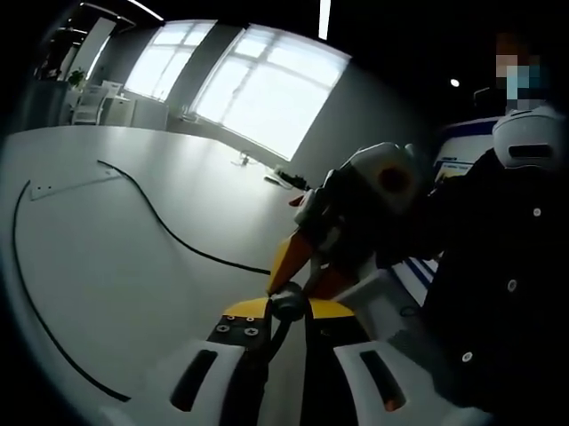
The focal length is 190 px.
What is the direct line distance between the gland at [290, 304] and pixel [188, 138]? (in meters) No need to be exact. around 1.50 metres
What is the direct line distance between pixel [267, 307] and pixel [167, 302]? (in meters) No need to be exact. around 0.19 metres
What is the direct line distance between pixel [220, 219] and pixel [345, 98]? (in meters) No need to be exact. around 2.29 metres
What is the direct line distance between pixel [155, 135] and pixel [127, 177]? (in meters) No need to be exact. around 0.71 metres
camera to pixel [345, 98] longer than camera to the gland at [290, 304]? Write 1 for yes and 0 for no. 1
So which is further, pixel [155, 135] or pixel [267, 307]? pixel [155, 135]
